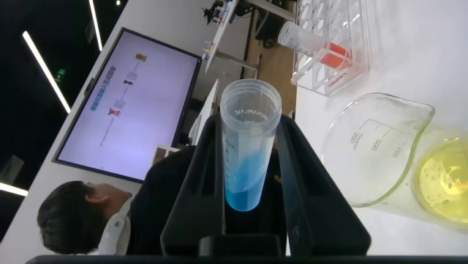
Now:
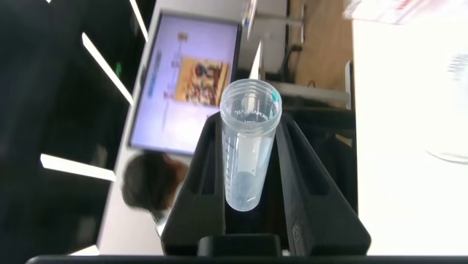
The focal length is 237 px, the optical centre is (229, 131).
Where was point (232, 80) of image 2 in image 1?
[184, 108]
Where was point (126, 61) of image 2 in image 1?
[71, 69]
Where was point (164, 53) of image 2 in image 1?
[117, 70]
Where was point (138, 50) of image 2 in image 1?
[89, 61]
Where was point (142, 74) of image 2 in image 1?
[89, 86]
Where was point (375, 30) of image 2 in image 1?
[313, 95]
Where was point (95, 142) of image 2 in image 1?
[11, 154]
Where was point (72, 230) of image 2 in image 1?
out of view
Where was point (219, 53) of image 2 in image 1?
[176, 80]
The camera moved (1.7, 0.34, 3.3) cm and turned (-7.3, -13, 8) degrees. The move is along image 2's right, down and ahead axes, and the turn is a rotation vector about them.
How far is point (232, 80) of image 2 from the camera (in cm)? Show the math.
In image 1: (184, 108)
Lens distortion: small
With the camera's turn undone = (184, 108) rotated by (7.3, 13, -8) degrees = (233, 80)
Disparity in x = 233 - 232 = 1 px, too small to triangulate
Estimated depth: about 305.9 cm
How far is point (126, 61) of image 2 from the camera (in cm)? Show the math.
In image 1: (71, 69)
Lens distortion: small
With the camera's turn undone = (71, 69) rotated by (7.3, 13, -8) degrees = (127, 62)
Disparity in x = 127 - 126 = 1 px, too small to triangulate
Estimated depth: about 526.9 cm
